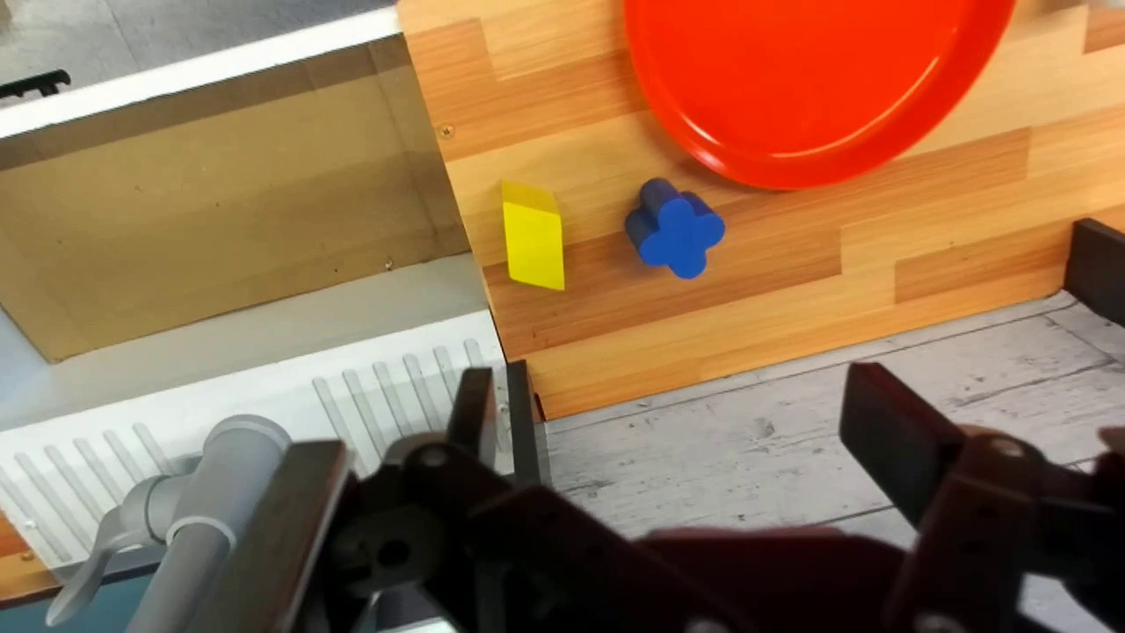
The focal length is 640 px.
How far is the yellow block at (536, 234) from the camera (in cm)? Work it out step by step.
Actual span ≈ 2.7 cm
Edges: (505, 237), (562, 233)
Span in the image = √((562 − 505)² + (237 − 233)²) = 57 px
Distance = focal length × actual span ÷ span in the image = 640 × 2.7 ÷ 57 = 30.3 cm
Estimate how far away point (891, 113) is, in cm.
33.2
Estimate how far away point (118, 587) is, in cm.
36.1
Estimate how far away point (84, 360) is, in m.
0.456
